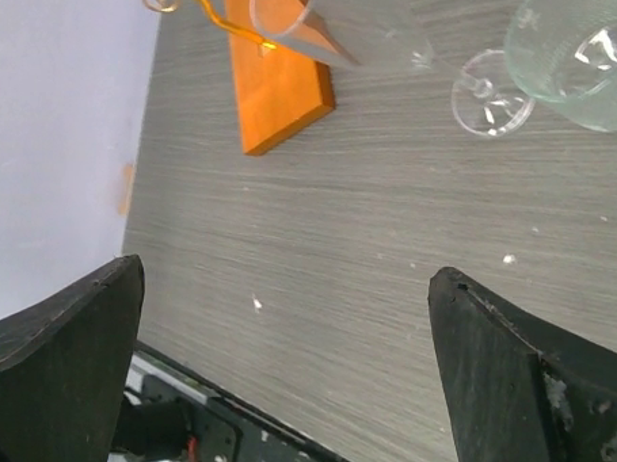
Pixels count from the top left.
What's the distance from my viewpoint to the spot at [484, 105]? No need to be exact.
approximately 17 in
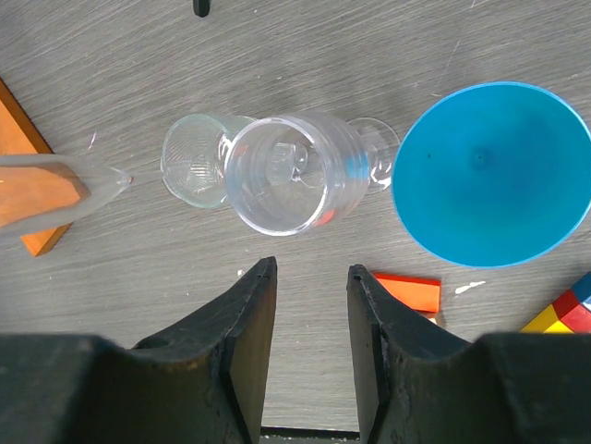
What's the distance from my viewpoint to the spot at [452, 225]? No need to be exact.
approximately 9 in
